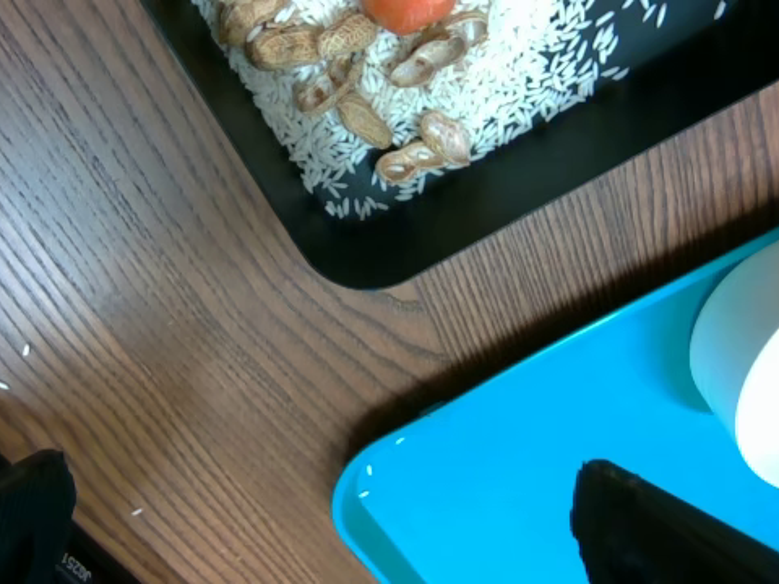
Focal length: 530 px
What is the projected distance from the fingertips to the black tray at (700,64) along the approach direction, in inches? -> That'd be 4.7in.
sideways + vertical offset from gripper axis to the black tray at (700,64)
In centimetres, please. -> Move the gripper 12.5cm right and 6.5cm up.
